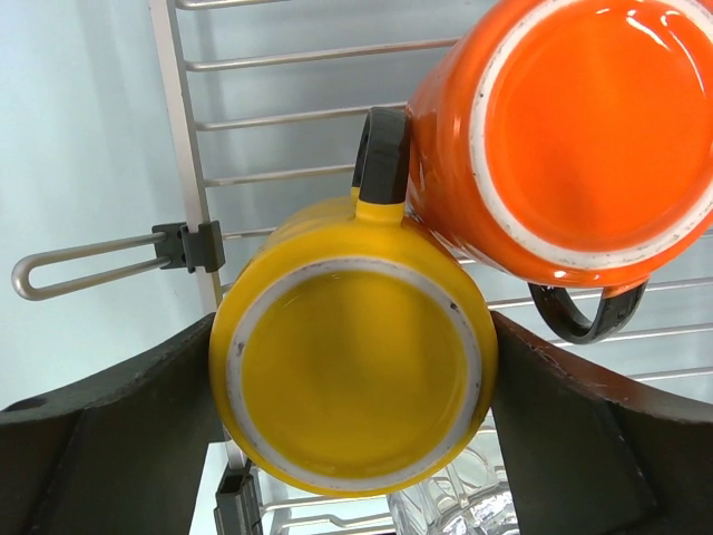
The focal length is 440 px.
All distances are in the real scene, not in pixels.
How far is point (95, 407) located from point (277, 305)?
0.048 metres

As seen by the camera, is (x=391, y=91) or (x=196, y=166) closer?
(x=196, y=166)

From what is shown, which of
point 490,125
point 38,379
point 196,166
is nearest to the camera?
point 490,125

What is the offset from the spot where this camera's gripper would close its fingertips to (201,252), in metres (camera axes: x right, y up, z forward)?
(-0.060, 0.025, 0.019)

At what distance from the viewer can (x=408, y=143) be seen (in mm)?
122

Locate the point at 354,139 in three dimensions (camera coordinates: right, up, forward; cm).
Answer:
(-0.3, 6.8, 22.7)

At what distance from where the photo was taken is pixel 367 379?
118 mm

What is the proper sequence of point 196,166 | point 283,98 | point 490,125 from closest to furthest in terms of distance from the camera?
point 490,125 < point 196,166 < point 283,98

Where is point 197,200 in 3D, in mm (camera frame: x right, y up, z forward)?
(-62, 27, 166)

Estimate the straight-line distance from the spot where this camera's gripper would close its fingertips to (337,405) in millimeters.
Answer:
36

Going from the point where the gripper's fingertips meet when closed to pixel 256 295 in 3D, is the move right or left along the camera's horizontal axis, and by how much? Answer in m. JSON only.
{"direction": "left", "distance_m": 0.024}

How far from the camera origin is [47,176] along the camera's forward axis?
224mm

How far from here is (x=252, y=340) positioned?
0.113 metres

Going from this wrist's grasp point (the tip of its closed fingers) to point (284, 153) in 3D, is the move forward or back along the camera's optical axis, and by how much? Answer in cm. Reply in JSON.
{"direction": "forward", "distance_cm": 7.8}

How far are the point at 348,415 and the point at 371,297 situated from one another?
3.4cm

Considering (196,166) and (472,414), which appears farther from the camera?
(196,166)

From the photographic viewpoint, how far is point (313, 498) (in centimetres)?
26.5

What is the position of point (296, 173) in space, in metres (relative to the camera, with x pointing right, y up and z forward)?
(-0.033, 0.051, 0.228)

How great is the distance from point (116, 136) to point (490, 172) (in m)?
0.199

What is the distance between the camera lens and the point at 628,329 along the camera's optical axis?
0.257 m

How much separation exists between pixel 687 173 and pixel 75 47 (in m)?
0.261

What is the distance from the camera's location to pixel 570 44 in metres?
0.104

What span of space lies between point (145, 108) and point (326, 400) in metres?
0.185

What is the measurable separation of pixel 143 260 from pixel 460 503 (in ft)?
0.644

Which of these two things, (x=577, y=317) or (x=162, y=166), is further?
(x=162, y=166)

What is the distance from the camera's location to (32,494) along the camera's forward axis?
61mm

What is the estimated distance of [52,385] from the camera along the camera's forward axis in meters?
0.248
